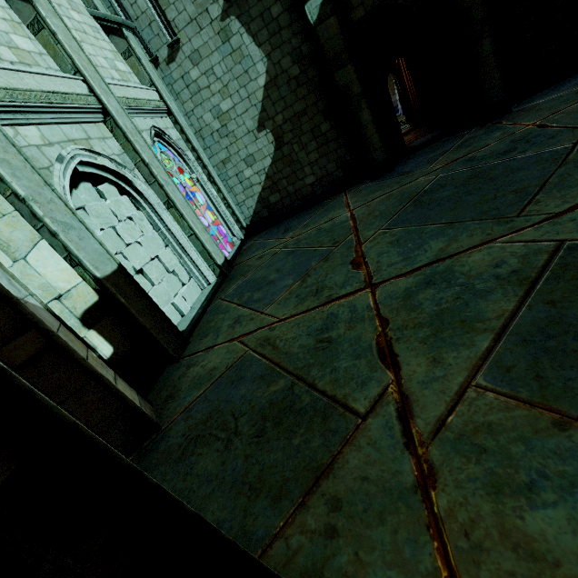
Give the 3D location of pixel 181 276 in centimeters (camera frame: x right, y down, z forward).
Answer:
(-284, -33, 767)

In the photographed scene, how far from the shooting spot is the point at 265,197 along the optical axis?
10.6 meters

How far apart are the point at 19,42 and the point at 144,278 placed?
4.98m

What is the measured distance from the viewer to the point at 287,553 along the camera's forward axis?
213 cm

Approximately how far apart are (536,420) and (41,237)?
6.26 metres

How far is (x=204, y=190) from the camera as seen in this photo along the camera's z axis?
10.1 meters

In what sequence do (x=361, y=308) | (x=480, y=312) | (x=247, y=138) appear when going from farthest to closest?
(x=247, y=138) → (x=361, y=308) → (x=480, y=312)

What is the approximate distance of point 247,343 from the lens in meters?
4.86

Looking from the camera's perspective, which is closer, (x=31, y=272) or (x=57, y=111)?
(x=31, y=272)

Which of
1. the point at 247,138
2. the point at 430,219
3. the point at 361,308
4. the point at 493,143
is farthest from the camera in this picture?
the point at 247,138

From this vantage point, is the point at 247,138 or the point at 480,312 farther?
the point at 247,138

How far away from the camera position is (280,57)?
8671 mm

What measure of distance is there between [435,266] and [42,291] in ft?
18.3

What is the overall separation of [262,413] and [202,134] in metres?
9.74

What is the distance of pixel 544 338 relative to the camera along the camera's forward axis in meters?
2.47

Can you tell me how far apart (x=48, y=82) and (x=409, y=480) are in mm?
8216

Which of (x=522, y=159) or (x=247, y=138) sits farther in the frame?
(x=247, y=138)

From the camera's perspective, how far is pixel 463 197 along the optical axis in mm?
5265

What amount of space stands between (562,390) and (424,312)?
144 cm

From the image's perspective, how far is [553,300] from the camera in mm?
2716

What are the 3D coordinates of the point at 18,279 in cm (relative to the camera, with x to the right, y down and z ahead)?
(-345, -12, 372)

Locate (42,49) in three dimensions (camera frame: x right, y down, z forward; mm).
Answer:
(-5107, -4955, 6028)

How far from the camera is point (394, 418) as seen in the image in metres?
2.56
